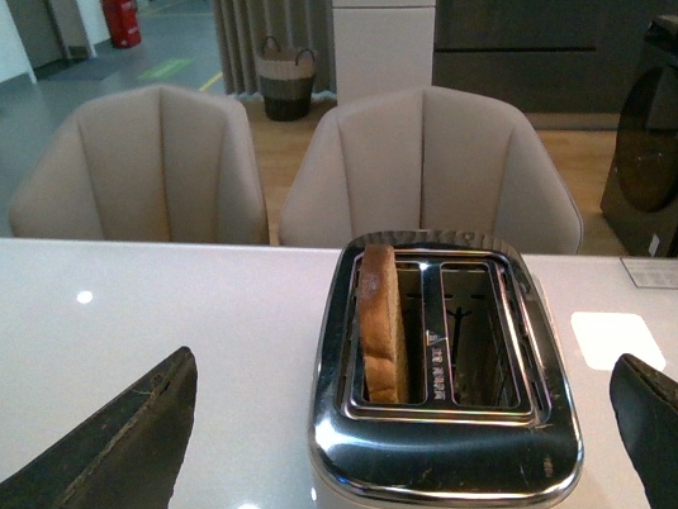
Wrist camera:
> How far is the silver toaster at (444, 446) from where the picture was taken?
About 260 millimetres
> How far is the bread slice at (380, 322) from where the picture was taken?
About 302 millimetres
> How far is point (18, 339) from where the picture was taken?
About 640 millimetres
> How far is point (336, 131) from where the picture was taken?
About 876 millimetres
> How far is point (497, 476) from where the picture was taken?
About 245 millimetres
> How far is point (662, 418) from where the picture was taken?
About 82 millimetres
